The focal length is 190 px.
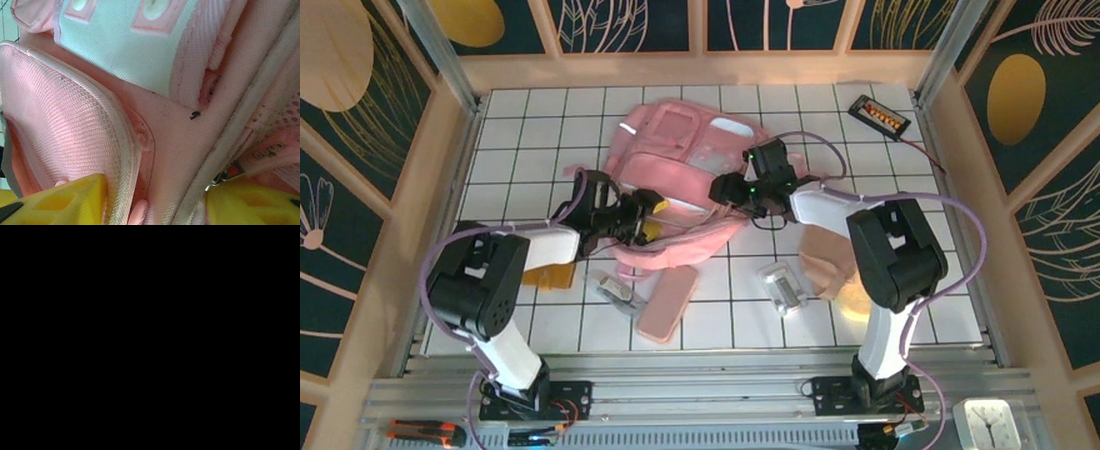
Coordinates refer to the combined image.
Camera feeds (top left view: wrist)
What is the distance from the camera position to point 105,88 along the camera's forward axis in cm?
9.7

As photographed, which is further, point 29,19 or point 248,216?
point 29,19

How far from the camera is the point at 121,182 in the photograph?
0.282ft

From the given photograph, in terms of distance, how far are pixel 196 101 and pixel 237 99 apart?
0.045 ft

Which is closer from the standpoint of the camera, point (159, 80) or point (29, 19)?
point (159, 80)

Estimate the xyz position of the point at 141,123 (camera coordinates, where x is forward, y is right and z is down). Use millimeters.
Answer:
(89, -4, 5)

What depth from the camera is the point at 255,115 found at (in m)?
0.062

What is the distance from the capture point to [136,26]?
0.078 meters

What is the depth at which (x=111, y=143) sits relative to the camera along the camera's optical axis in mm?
87

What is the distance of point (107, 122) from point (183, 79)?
4.1 cm

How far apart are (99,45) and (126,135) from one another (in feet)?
0.162

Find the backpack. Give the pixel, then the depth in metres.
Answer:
[154,141], 0.086 metres

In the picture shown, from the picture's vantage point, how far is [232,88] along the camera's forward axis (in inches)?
2.41

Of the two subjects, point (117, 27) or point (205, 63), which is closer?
point (205, 63)

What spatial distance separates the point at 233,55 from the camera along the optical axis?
0.060 metres

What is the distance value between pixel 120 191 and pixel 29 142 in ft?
0.367

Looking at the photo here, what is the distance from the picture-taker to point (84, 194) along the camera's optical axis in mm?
70

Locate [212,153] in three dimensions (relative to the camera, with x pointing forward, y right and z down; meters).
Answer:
(0.068, 0.023, 0.015)
